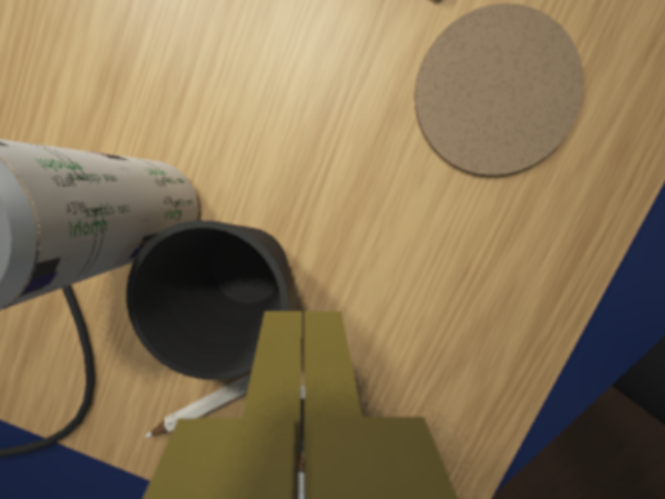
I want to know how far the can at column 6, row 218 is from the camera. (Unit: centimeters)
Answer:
10.3
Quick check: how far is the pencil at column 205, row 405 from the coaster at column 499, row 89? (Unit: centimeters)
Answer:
25.0
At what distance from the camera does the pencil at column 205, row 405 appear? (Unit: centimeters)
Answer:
24.5
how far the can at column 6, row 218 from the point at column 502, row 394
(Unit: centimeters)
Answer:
25.9
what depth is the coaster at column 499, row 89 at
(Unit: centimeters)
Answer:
21.8
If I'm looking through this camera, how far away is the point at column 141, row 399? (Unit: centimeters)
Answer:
25.6
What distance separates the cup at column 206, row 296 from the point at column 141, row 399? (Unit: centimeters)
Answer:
9.5
